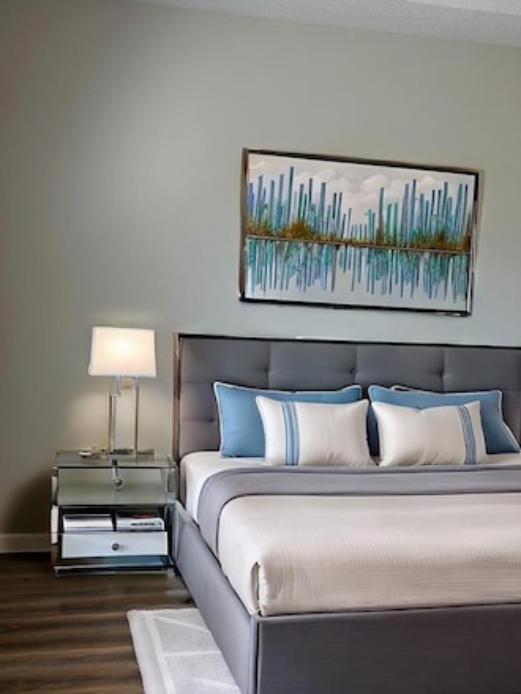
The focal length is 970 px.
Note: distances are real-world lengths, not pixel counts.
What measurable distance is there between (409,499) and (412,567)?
77 centimetres

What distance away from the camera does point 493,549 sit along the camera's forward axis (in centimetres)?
320

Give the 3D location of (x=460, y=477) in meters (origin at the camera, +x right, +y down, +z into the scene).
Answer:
(0.90, 0.59, 4.30)

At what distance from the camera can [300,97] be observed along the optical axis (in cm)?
510

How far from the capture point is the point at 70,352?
498cm

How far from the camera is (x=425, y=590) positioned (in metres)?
3.10

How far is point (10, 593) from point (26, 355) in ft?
3.94

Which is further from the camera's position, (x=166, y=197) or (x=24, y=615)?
(x=166, y=197)

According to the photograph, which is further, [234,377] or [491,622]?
[234,377]

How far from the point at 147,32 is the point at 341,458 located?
230cm

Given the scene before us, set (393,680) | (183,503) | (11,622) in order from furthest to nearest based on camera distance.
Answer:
(183,503)
(11,622)
(393,680)

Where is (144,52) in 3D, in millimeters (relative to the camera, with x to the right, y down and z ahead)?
(-562, -1446, 4963)

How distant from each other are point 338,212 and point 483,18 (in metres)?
1.19

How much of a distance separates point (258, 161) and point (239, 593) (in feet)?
8.41

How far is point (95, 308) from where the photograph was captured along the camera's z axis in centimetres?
500

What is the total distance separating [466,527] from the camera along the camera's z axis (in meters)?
3.39

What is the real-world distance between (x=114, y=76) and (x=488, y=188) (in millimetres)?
2049

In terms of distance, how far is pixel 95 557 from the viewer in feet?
15.2

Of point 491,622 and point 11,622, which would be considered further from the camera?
point 11,622

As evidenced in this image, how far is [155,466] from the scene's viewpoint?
186 inches

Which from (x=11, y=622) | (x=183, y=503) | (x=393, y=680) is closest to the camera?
(x=393, y=680)

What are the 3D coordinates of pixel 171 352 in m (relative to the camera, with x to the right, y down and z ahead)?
(-0.45, 0.03, 5.06)

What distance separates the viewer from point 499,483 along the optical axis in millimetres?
4179
